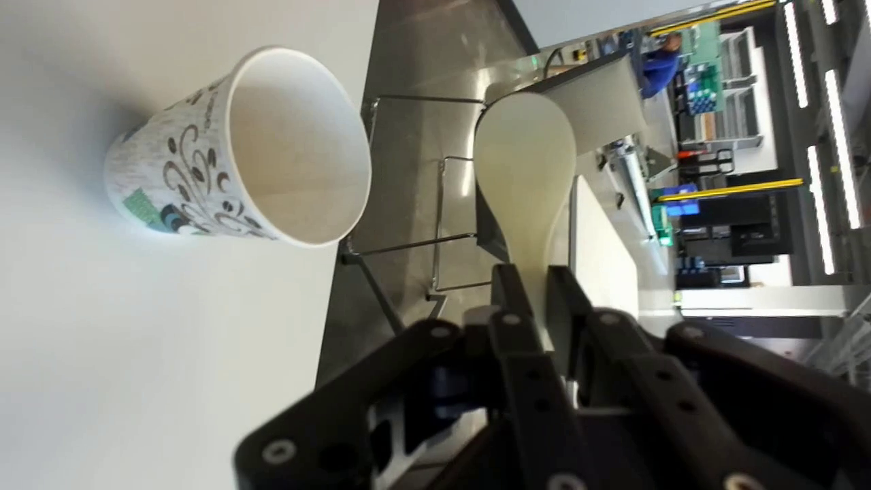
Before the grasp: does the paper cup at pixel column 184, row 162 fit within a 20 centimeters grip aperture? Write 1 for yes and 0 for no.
1
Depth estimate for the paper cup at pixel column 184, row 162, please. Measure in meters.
Looks like 0.208 meters.
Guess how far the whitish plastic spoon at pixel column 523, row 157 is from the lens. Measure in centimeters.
It's 18.4 centimeters away.
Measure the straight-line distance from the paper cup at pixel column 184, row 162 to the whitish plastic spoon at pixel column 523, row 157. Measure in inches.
It's about 5.5 inches.
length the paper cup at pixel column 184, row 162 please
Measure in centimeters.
Approximately 11.2 centimeters.
